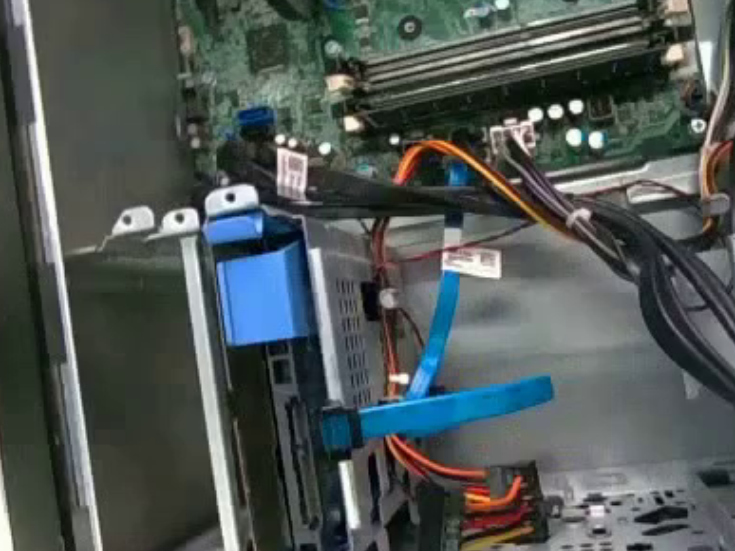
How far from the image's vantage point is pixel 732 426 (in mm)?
343

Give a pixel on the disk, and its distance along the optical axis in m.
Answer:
(264, 293), 0.233 m

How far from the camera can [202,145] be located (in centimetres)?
36.9

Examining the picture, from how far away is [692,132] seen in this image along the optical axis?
33.5 centimetres

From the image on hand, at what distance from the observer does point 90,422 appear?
0.787 feet

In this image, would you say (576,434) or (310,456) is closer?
(310,456)

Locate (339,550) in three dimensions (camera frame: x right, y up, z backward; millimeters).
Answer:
(-9, -87, -236)

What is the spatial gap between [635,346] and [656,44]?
5.34 inches

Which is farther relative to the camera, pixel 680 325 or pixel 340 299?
pixel 340 299

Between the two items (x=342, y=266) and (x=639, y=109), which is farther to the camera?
(x=639, y=109)

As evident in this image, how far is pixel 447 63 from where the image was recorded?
0.354m

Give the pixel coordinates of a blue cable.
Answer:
(454,401)

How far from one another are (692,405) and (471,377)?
10.3cm

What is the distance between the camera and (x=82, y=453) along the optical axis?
235 millimetres

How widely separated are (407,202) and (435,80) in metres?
0.085

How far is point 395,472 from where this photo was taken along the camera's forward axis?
0.922 ft

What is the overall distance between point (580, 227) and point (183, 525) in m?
0.187

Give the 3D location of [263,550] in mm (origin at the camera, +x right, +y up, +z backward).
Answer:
(-32, -85, -231)

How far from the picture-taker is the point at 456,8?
1.185 feet
